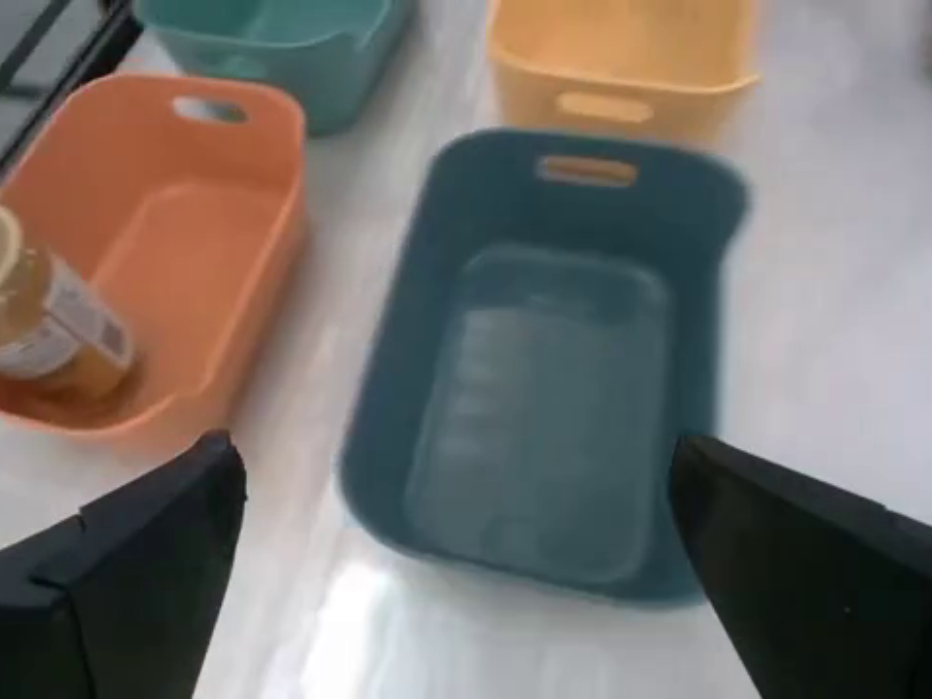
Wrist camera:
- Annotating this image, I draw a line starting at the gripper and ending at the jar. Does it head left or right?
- left
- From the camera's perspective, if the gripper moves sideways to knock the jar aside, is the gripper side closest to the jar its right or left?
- left
